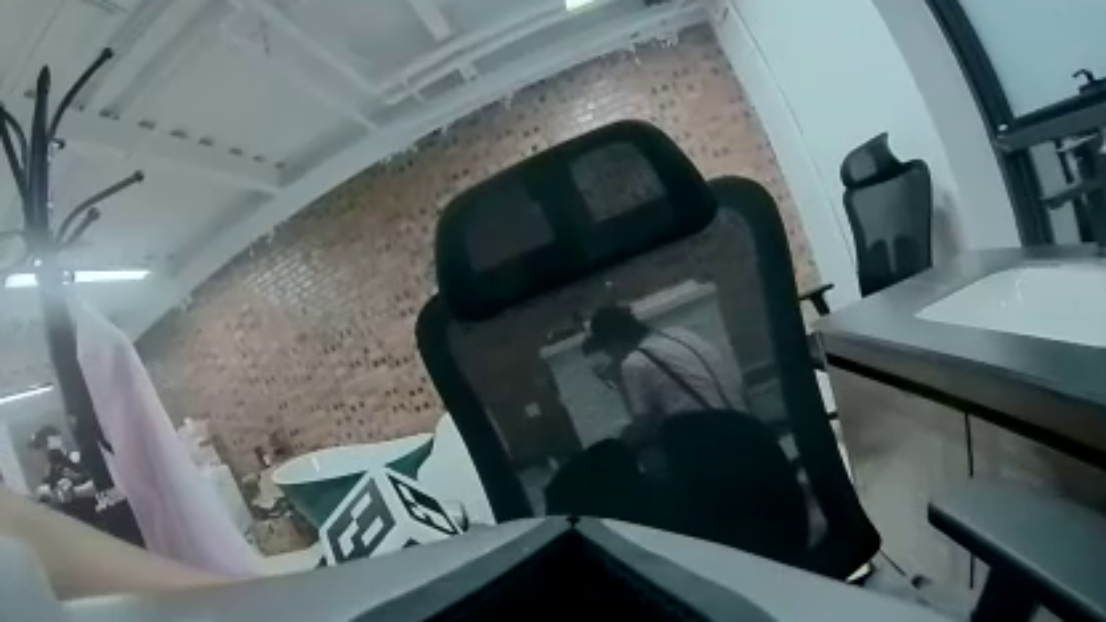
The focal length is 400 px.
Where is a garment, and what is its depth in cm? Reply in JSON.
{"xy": [673, 370], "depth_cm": 48.7}
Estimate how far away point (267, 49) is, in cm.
131.8
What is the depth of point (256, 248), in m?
2.77
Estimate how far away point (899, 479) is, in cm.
56.7
